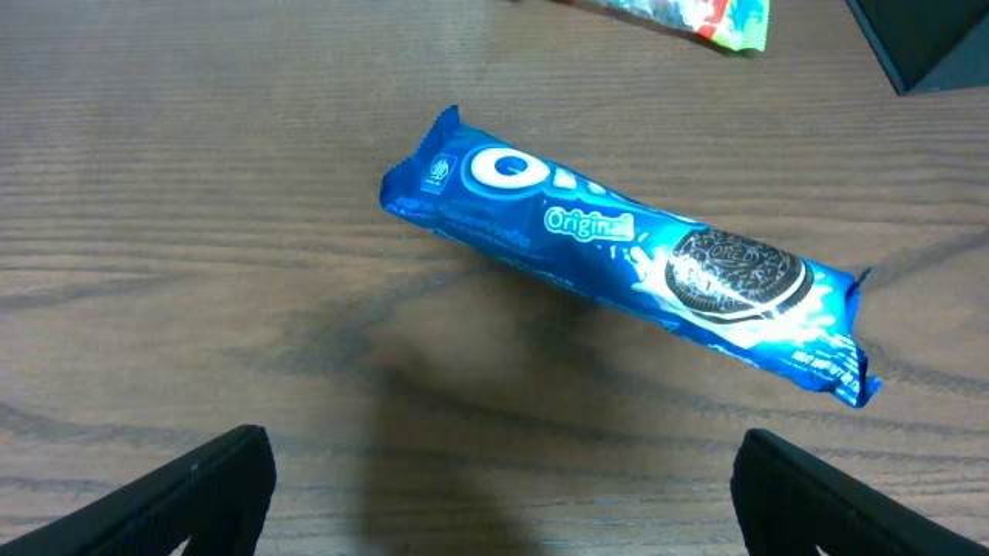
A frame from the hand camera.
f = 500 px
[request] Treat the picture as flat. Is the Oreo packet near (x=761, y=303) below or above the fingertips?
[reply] In the picture, the Oreo packet near (x=761, y=303) is above the fingertips.
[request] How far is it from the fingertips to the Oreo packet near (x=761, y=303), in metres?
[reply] Estimated at 0.116 m.
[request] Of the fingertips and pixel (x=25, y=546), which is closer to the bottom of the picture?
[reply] Pixel (x=25, y=546) is nearer the bottom of the picture than the fingertips.
